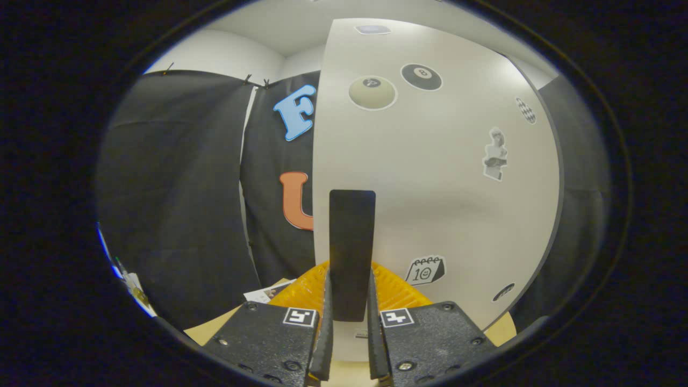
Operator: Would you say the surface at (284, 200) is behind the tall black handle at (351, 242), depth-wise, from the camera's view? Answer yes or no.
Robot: Yes
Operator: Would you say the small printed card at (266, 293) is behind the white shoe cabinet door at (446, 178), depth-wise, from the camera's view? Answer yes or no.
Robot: Yes
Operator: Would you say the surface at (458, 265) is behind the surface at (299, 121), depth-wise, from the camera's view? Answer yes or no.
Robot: No
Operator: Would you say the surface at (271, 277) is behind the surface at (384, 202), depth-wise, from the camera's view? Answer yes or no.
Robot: Yes
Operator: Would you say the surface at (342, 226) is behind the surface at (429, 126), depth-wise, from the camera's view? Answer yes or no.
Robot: No
